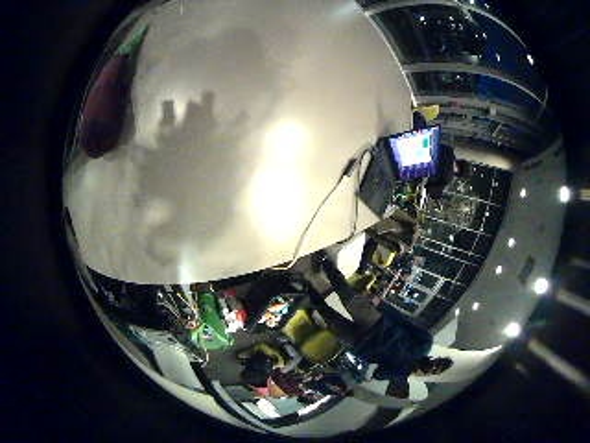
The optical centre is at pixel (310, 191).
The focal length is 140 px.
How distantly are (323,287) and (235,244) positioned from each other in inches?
84.35

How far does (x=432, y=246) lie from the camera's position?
14.409 feet

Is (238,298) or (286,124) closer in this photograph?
(286,124)

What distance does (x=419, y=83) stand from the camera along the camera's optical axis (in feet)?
7.354

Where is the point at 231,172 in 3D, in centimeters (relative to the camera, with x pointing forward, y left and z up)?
(19.5, 12.6, 1.9)

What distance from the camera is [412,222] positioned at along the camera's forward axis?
1.234 metres

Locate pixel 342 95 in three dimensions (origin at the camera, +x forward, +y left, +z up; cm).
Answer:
(31.9, -7.5, 23.3)

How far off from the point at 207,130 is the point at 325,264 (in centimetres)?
126.4

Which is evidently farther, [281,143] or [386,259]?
[386,259]

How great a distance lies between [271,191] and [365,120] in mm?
373

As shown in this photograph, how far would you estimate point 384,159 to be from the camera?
1.758 feet

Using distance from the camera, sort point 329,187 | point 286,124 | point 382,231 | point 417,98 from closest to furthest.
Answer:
point 286,124 < point 329,187 < point 382,231 < point 417,98

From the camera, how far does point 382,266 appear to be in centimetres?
276.3

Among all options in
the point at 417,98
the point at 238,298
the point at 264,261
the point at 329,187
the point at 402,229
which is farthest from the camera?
the point at 417,98

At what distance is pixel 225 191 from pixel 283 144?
12.7cm

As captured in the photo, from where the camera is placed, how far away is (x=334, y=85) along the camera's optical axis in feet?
0.972

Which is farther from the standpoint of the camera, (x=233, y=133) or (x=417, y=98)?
(x=417, y=98)

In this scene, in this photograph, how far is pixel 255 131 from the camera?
8.12 inches

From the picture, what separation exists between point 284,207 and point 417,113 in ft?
7.773

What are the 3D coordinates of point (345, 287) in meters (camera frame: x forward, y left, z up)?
(0.905, -0.252, -0.790)

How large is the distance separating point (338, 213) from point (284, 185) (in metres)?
0.212

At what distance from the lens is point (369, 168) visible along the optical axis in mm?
467

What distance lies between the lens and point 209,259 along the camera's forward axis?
0.611 ft
